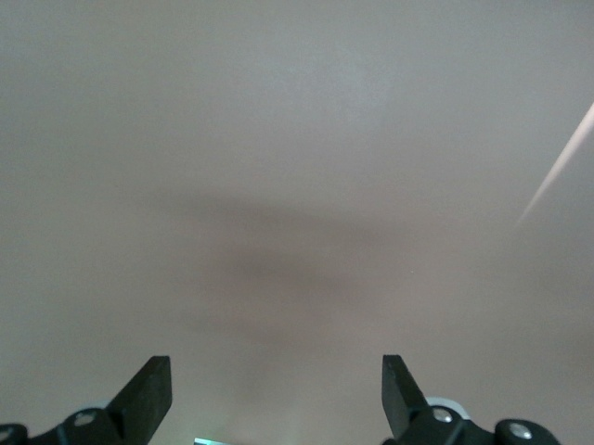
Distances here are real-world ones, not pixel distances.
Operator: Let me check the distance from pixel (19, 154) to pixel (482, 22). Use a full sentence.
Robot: distance from pixel (19, 154) to pixel (482, 22) is roughly 68.2 cm
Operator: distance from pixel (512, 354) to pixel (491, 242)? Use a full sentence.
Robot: Pixel (512, 354) and pixel (491, 242) are 20.1 cm apart.
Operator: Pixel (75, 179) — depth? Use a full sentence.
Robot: Pixel (75, 179) lies at roughly 54.0 cm from the camera.
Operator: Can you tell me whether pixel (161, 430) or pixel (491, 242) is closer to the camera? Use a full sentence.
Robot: Weighing pixel (161, 430) against pixel (491, 242) for camera distance, the nearer is pixel (491, 242).
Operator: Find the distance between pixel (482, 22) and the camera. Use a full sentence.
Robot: From where the picture was taken, pixel (482, 22) is about 47.0 cm away.
